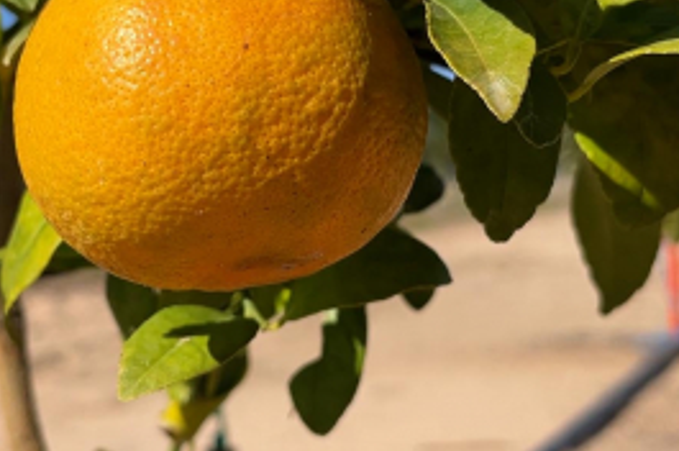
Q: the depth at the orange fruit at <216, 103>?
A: Approx. 301 millimetres
